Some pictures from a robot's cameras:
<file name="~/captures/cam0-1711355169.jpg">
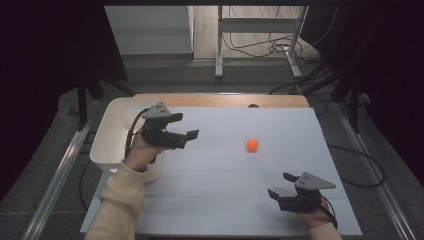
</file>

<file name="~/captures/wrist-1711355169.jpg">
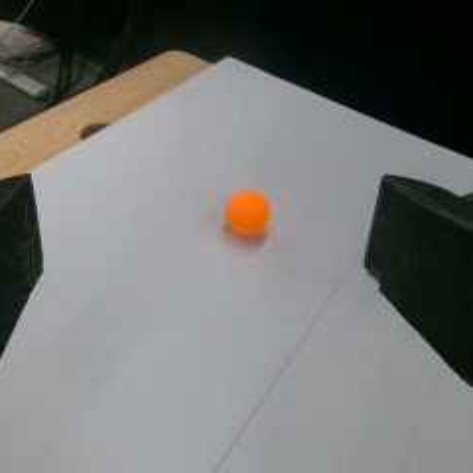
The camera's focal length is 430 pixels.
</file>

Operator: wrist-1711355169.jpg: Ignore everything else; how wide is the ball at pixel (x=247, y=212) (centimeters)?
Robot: 3.7 centimetres
